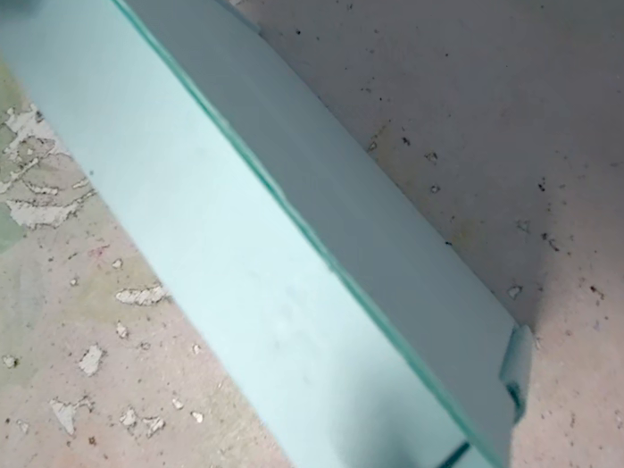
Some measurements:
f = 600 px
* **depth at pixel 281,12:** 9.4 in.
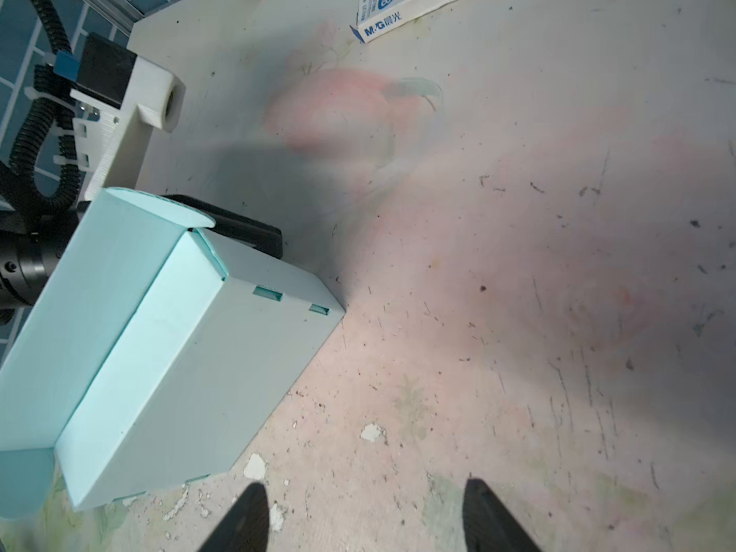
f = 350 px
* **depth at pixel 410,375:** 8.3 in.
